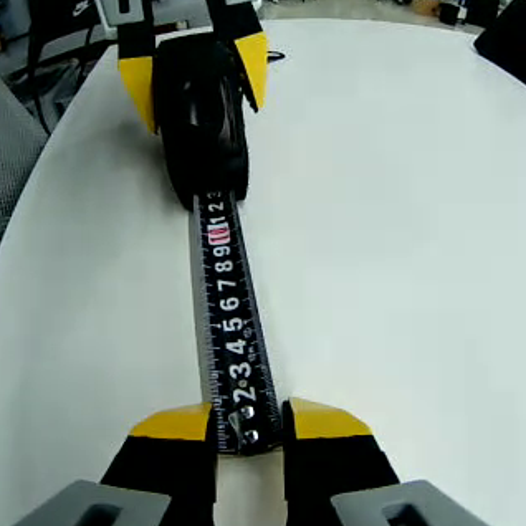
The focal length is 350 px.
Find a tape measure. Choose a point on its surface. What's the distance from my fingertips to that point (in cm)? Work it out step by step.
Where the fingertips would meet: at (250, 398), depth: about 12.5 cm
Tape measure: at (247, 411), depth: about 11.3 cm
Forward = object depth - fingertip depth = 11.3 - 12.5 = -1.2 cm
Right of the fingertips: about -0.1 cm
Down from the fingertips: about -0.1 cm
Total distance = sqrt(forward^2 + right^2 + down^2) = sqrt((-1.2)^2 + (-0.1)^2 + (-0.1)^2) = 1.2 cm
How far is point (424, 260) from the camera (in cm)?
16.6
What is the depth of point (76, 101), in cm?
32.8
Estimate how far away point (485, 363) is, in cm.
12.5
